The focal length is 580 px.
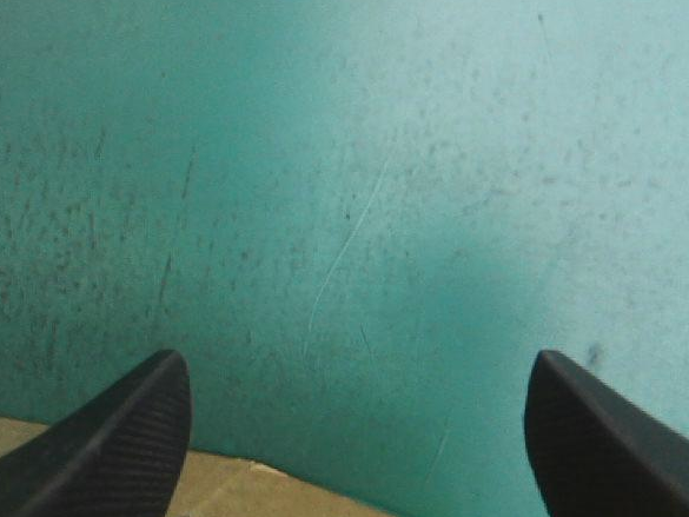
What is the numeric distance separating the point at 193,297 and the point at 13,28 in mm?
159

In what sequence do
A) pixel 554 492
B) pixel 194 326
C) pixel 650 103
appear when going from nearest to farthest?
pixel 554 492, pixel 650 103, pixel 194 326

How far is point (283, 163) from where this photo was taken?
0.26 meters

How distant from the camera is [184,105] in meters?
0.27

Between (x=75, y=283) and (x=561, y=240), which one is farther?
(x=75, y=283)

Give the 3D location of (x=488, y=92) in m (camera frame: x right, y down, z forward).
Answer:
(0.061, -0.071, 0.246)

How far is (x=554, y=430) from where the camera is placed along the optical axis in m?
0.11

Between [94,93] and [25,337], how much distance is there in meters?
0.12

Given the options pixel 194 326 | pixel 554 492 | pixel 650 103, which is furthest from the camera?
pixel 194 326

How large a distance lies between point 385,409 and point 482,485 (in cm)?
5.1

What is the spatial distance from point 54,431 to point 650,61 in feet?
0.80

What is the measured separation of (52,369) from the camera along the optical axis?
288 mm

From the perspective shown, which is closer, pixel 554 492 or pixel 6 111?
pixel 554 492

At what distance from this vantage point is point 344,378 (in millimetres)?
262

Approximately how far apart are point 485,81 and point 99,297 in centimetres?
20.4

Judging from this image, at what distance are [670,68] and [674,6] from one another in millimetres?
25

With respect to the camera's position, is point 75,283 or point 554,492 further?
point 75,283

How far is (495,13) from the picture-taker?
0.24m

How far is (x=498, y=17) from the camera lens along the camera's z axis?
9.59 inches

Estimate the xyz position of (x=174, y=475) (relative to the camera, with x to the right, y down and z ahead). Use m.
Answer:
(-0.033, 0.042, 0.115)

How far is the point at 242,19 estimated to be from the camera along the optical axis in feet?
0.87

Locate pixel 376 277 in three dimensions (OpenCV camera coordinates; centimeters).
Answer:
(1.4, 0.8, 25.8)

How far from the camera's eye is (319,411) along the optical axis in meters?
0.27
